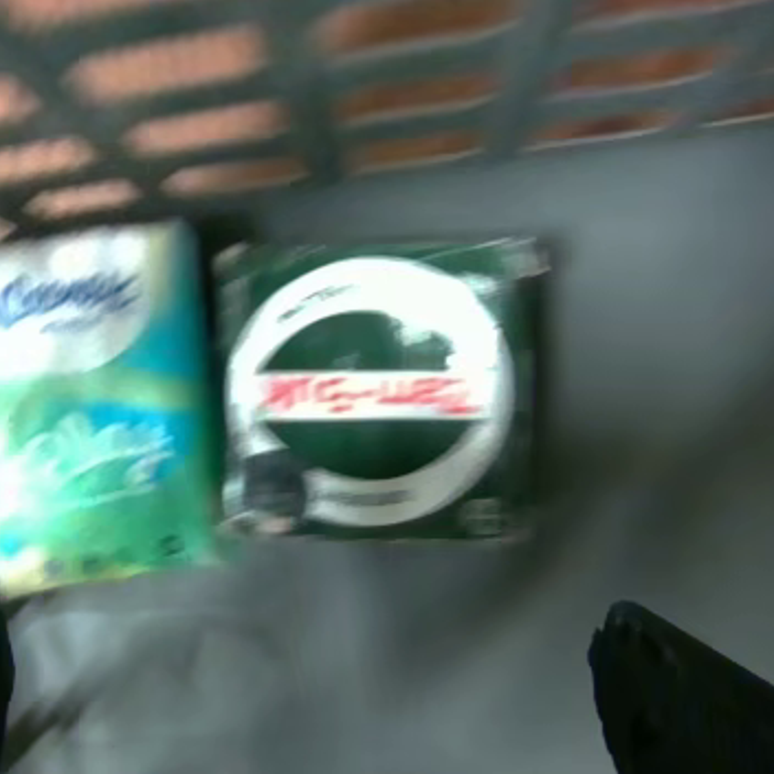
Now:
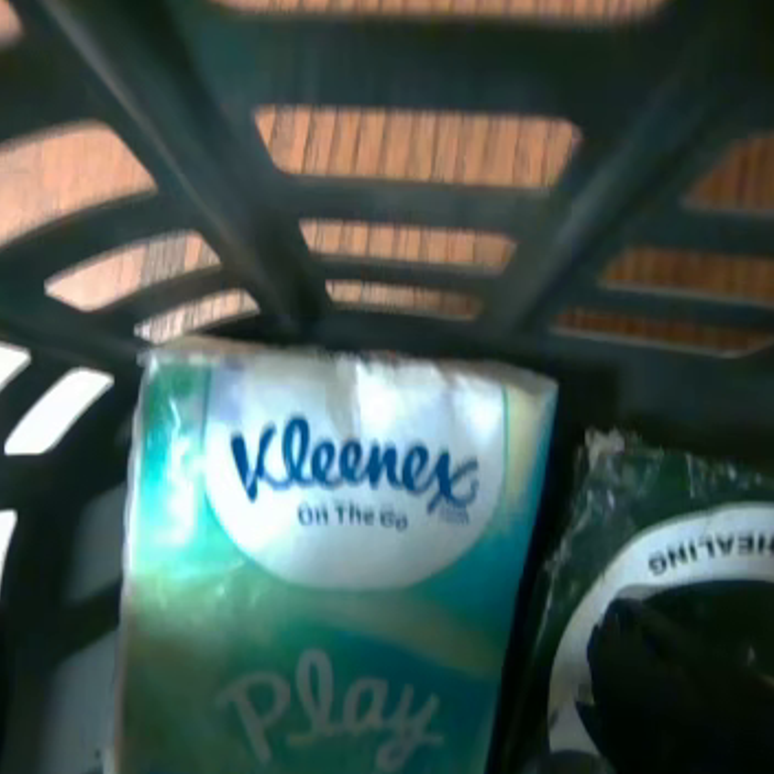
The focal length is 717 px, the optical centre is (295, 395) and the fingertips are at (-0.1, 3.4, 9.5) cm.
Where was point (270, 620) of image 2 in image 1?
[40, 399]
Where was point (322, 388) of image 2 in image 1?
[33, 256]
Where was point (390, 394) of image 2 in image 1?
[77, 250]
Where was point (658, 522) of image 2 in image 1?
[274, 291]
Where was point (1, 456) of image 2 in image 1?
out of view
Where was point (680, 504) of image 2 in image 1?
[285, 276]
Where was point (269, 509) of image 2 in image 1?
[17, 332]
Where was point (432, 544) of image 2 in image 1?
[122, 329]
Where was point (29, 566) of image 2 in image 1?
out of view
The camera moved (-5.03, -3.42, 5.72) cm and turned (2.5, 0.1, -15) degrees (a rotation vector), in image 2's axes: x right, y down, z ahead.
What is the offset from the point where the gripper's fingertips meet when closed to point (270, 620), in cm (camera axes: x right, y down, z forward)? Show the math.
Match in image 1: (40, 399)
Lens distortion: small
With the camera's turn undone = (40, 399) rotated by (-2.5, -0.1, 15) degrees = (42, 364)
Disparity in y = 364 - 620 = -256 px
Pixels from centre = 364 - 395 = -31 px
Depth = (focal length × move down - pixels from centre × move ahead) / disparity = (717 × (-3.42) - (-31) × 5.72) / (-256) = (-2452.14 - (-177.32)) / (-256) = -2274.82 / (-256) = 8.9 cm
Right of the camera = (x - centre x) × depth / focal length = (270 - 295) × 8.9 / 717 = -0.3 cm
Down from the camera = (y - centre y) × depth / focal length = (620 - 395) × 8.9 / 717 = 2.8 cm
From the fingertips = (right, down, depth) - fingertips = (-0.3, 2.8, 8.9) - (-0.1, 3.4, 9.5) = (-0.2, -0.6, -0.6) cm
Between the fingers? yes
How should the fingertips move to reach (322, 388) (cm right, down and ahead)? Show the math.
Match in image 1: (33, 256)
Lens distortion: small
With the camera's turn undone = (33, 256) rotated by (-2.5, -0.1, 15) degrees = (75, 225)
Disparity in x = 75 - 322 = -247 px
Pixels from centre = 75 - 295 = -220 px
Depth = (focal length × move right - pixels from centre × move ahead) / disparity = (717 × (-5.03) - (-220) × 5.72) / (-247) = (-3606.51 - (-1258.4)) / (-247) = -2348.11 / (-247) = 9.5 cm
Right of the camera = (x - centre x) × depth / focal length = (322 - 295) × 9.5 / 717 = 0.4 cm
Down from the camera = (y - centre y) × depth / focal length = (388 - 395) × 9.5 / 717 = -0.1 cm
From the fingertips = (right, down, depth) - fingertips = (0.4, -0.1, 9.5) - (-0.1, 3.4, 9.5) = (0.5, -3.5, 0.0) cm
Between the fingers? no
